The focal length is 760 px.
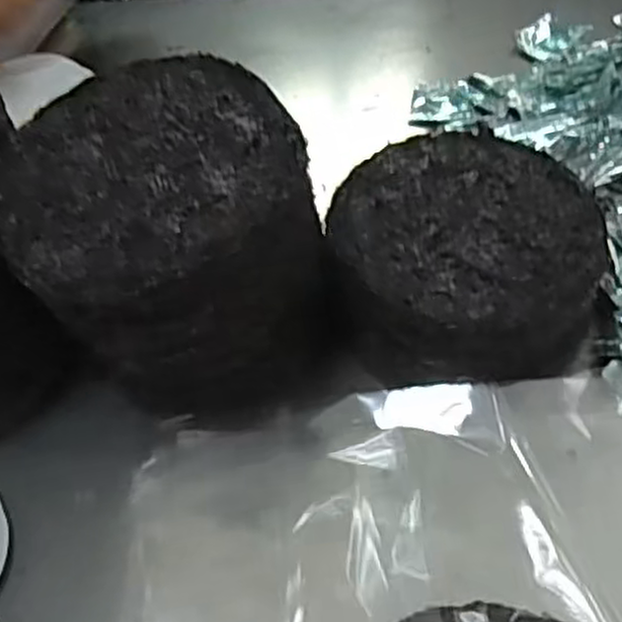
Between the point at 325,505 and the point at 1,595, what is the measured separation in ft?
0.781

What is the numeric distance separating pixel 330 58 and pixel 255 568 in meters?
0.651

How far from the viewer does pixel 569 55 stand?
833 millimetres

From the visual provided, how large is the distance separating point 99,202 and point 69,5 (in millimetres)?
696

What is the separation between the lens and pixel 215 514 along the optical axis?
1.760 feet

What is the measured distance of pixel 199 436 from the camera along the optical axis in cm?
58.2

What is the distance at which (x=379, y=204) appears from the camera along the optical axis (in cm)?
59.2

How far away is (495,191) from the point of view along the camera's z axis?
60.1 centimetres

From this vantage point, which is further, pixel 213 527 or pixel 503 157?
pixel 503 157

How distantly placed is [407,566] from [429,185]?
293mm

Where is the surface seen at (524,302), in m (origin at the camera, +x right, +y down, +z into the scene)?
(0.149, -0.006, 0.527)

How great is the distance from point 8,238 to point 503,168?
0.378 m

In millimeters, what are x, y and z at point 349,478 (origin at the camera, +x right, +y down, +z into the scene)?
(25, 111, 508)

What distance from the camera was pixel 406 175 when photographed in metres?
0.612

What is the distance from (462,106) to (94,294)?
50.8cm

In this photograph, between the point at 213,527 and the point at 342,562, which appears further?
the point at 213,527

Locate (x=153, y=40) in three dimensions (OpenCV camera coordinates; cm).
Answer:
(-20.5, -35.2, 99.3)

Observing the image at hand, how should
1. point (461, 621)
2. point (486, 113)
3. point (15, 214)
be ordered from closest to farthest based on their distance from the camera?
point (461, 621)
point (15, 214)
point (486, 113)

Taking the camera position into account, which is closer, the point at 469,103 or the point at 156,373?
the point at 156,373

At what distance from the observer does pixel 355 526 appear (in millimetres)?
491

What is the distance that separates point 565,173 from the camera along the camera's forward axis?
608 mm

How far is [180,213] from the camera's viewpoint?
1.600ft

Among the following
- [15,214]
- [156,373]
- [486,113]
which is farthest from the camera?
[486,113]
